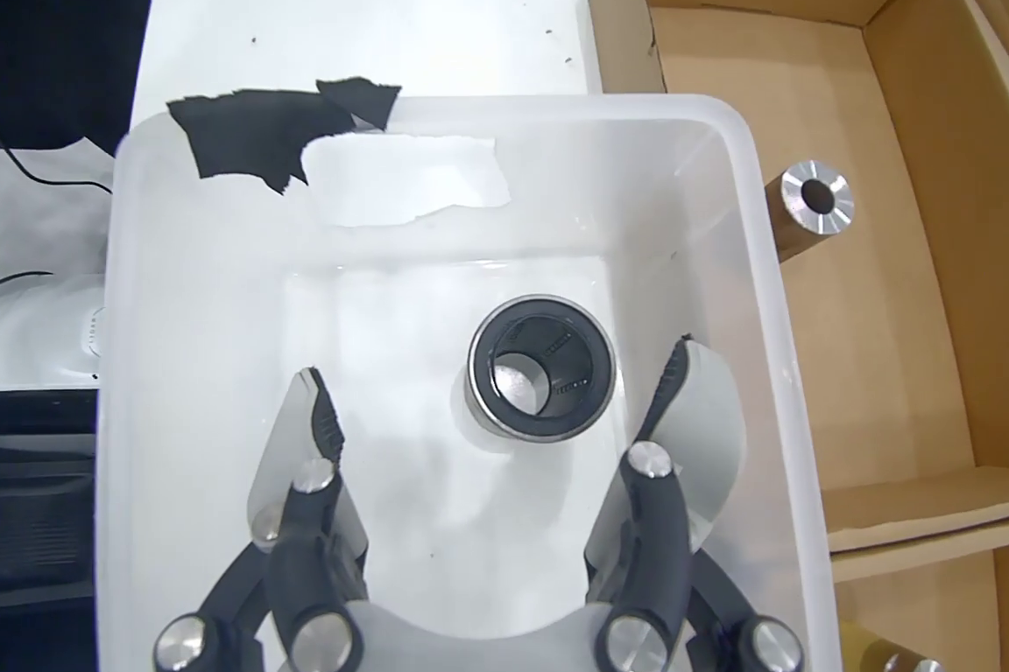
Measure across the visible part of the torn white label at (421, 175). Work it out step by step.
Real size ~ 6.9 cm
Endpoints: (309, 185), (501, 169)
Size in pixels = sqrt((501 - 309)**2 + (185 - 169)**2) = 193 px
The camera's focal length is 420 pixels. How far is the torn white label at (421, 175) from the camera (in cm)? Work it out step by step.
Distance = focal length * real size / size in pixels = 420 * 6.9 / 193 = 15.0 cm
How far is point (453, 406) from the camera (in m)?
0.21
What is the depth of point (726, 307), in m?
0.14
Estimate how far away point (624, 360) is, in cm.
21.3
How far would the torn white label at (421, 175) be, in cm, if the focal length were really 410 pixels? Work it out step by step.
Distance = focal length * real size / size in pixels = 410 * 6.9 / 193 = 14.7 cm
